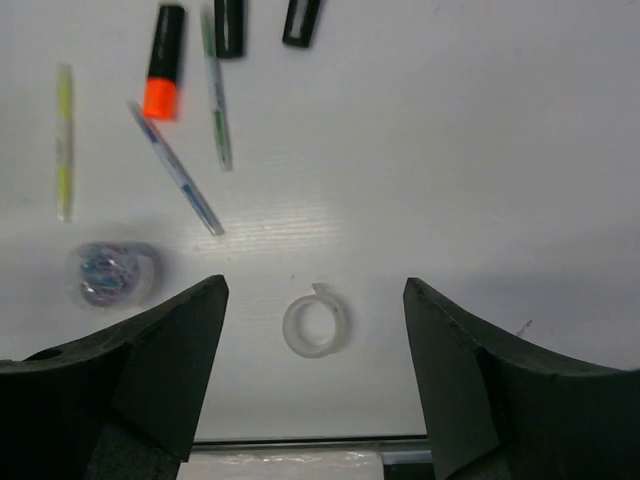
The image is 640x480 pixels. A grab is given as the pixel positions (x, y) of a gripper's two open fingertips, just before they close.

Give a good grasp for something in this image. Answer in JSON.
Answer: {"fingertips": [[114, 233], [122, 319]]}

